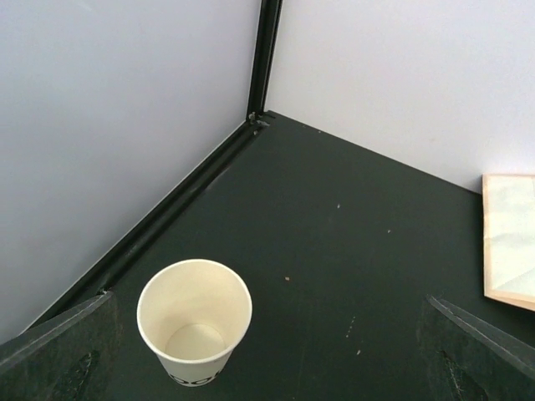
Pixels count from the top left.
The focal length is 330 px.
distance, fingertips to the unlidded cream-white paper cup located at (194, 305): 25 cm
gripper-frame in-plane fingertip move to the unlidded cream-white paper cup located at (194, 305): left 8 cm, down 16 cm
